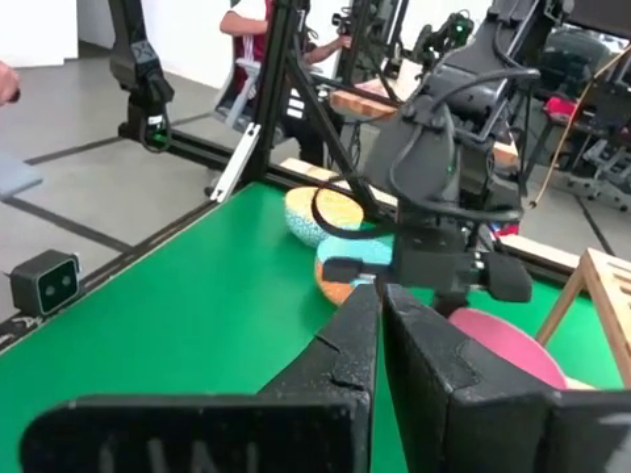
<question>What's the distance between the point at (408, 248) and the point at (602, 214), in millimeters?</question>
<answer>4546 millimeters</answer>
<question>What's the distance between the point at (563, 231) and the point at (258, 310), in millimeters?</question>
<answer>3578 millimeters</answer>
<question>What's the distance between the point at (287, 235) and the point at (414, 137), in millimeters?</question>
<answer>375 millimeters</answer>
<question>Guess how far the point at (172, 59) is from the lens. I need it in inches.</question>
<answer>180.7 inches</answer>
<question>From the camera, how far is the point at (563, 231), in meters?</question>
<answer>3.384 meters</answer>
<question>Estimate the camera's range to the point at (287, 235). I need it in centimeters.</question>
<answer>65.5 centimeters</answer>
